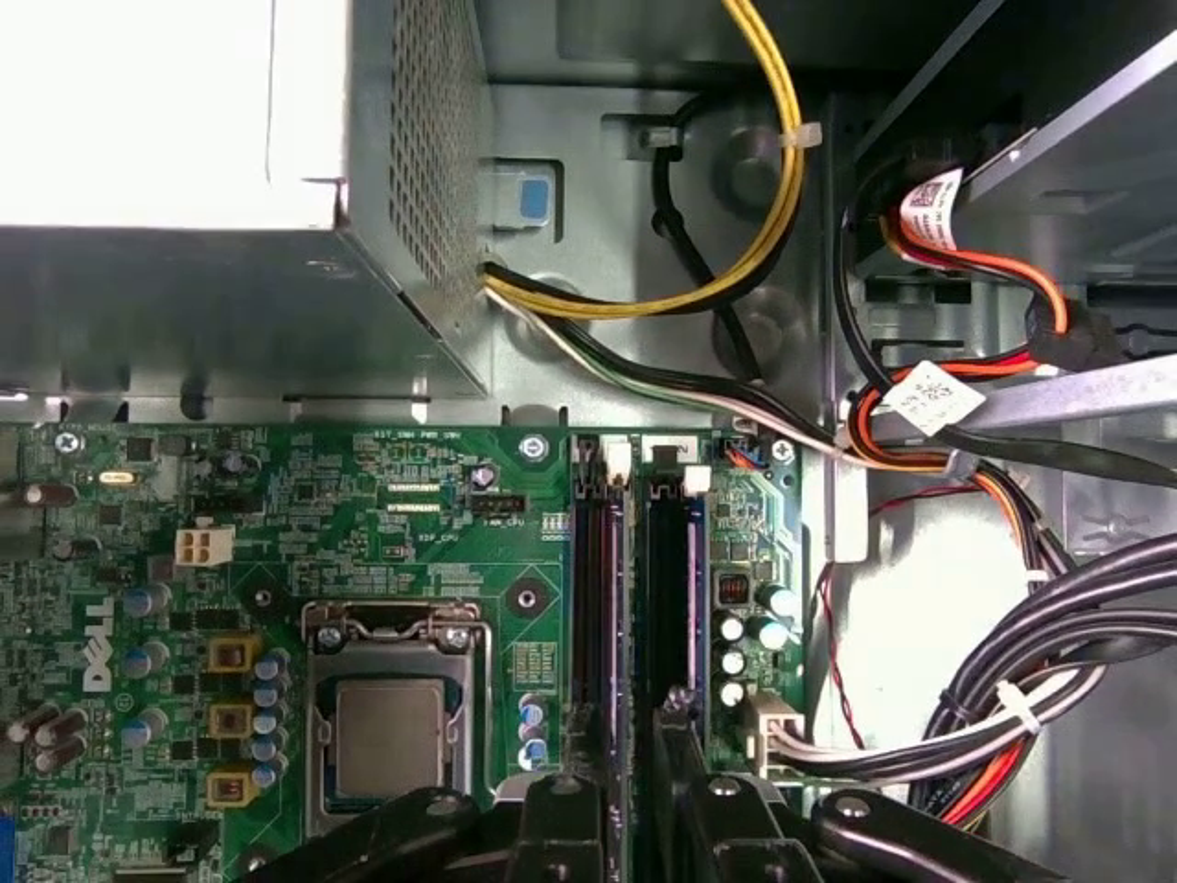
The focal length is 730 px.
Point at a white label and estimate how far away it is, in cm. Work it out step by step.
Pixel: (929, 396)
Opposite edges: (905, 378), (958, 418)
Apparent span = √((958 − 905)² + (418 − 378)²) = 66 px
True span ≈ 1.3 cm
Depth = focal length × true span ÷ apparent span = 730 × 1.3 ÷ 66 = 14.4 cm
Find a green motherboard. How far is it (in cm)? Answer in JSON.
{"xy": [247, 607], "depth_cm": 20.7}
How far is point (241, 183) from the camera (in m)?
0.070
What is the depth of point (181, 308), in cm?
10.5
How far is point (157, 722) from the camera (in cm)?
20.2
